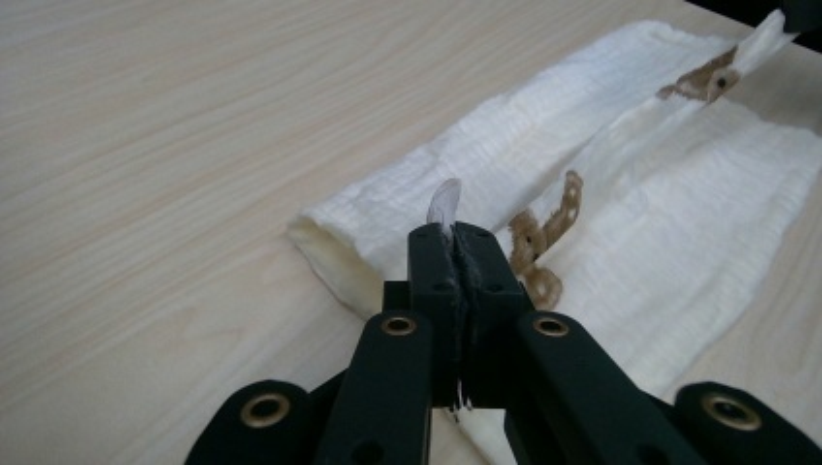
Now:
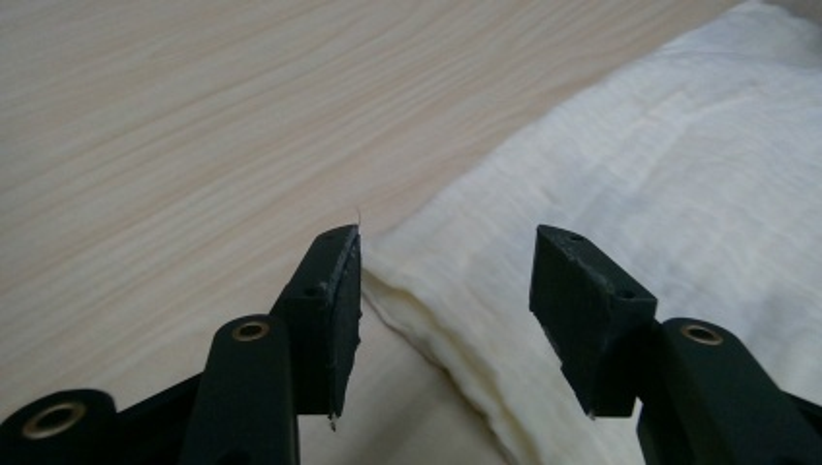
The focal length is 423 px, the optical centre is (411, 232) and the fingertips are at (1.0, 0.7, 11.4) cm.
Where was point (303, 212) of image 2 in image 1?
[277, 213]
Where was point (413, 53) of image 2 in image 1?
[374, 82]
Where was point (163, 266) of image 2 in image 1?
[158, 256]
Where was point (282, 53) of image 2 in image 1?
[259, 80]
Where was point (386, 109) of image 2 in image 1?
[349, 129]
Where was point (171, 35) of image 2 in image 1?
[161, 62]
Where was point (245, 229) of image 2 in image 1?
[227, 227]
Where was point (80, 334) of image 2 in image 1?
[87, 310]
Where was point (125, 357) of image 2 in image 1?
[125, 328]
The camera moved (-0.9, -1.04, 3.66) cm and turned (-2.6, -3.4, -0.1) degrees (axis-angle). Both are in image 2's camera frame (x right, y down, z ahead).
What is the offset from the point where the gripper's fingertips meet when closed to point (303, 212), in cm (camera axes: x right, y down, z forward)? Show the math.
Same point in image 1: (277, 213)
Lens distortion: small
Corrected for the turn = (277, 213) rotated by (2.6, 3.4, 0.1) degrees = (304, 194)
Shift in y = 194 - 212 = -18 px
Pixels from centre = 194 - 232 = -38 px
Depth = (focal length · move down - pixels from centre · move ahead) / shift = (423 · (-1.04) - (-38) · 3.66) / (-18) = (-439.92 - (-139.08)) / (-18) = -300.84 / (-18) = 16.7 cm
Right of the camera = (x - centre x) · depth / focal length = (303 - 411) · 16.7 / 423 = -4.3 cm
Down from the camera = (y - centre y) · depth / focal length = (212 - 232) · 16.7 / 423 = -0.8 cm
From the fingertips = (right, down, depth) - fingertips = (-4.3, -0.8, 16.7) - (1.0, 0.7, 11.4) = (-5.3, -1.5, 5.3) cm
Between the fingers? no
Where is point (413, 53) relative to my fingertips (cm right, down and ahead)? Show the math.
Same point in image 1: (374, 82)
Lens distortion: small
Corrected for the turn = (374, 82) rotated by (2.6, 3.4, 0.1) degrees = (399, 61)
Shift in x = 399 - 413 = -14 px
Pixels from centre = 399 - 411 = -12 px
Depth = (focal length · move right - pixels from centre · move ahead) / shift = (423 · (-0.9) - (-12) · 3.66) / (-14) = (-380.7 - (-43.92)) / (-14) = -336.78 / (-14) = 24.1 cm
Right of the camera = (x - centre x) · depth / focal length = (413 - 411) · 24.1 / 423 = 0.1 cm
Down from the camera = (y - centre y) · depth / focal length = (53 - 232) · 24.1 / 423 = -10.2 cm
From the fingertips = (right, down, depth) - fingertips = (0.1, -10.2, 24.1) - (1.0, 0.7, 11.4) = (-0.9, -10.9, 12.7) cm
Between the fingers? no
